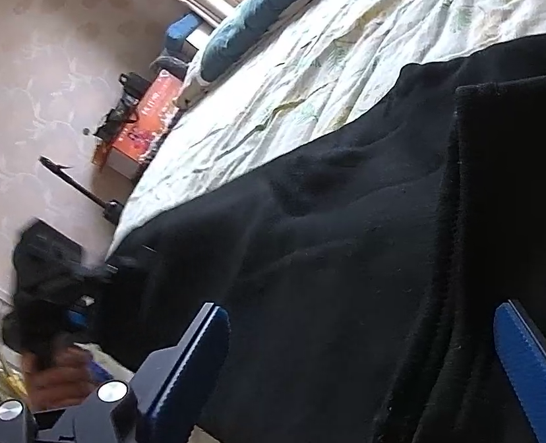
At what distance from the camera does the surface at (101,132) appear? I need it in centimeters. Use a full sentence. Answer: The scene depth at the surface at (101,132) is 204.6 cm.
What's the distance from my viewpoint to the surface at (444,340)? I need it in centimeters. Use a full sentence. Answer: Relative to the camera, the surface at (444,340) sits at a depth of 12.8 cm.
Determine the distance from the surface at (101,132) to the surface at (374,10). I need it in centimeters. Use a full sentence. Answer: The distance separating the surface at (101,132) and the surface at (374,10) is roughly 194.7 cm.
Tell me the distance between the camera and the surface at (393,248). I need it in centimeters. Use a full sentence. Answer: The z-distance from the camera to the surface at (393,248) is 17.1 cm.
